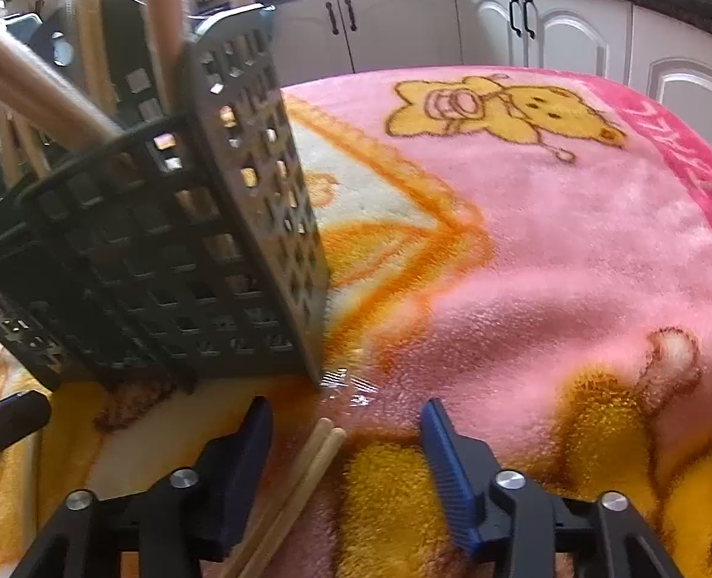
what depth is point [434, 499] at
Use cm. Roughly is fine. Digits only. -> 10
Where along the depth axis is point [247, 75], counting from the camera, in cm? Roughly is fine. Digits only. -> 9
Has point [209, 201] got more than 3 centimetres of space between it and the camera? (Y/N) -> Y
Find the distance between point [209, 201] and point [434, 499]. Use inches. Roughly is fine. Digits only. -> 4
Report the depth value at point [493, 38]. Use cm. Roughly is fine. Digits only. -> 90
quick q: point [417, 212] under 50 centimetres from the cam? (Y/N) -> Y
